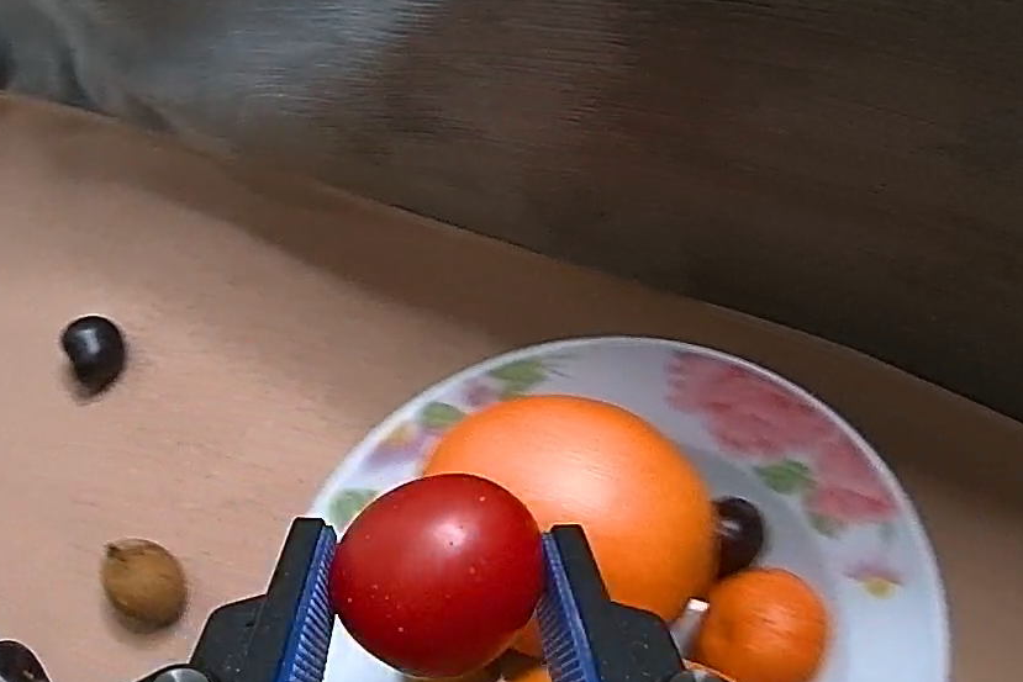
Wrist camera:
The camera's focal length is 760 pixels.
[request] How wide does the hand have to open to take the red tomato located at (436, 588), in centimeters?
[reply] 3.3 cm
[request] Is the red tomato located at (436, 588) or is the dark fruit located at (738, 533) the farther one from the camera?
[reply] The dark fruit
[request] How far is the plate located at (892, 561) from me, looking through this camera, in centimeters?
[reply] 16.8 cm
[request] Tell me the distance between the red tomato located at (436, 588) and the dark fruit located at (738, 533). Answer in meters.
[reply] 0.116 m
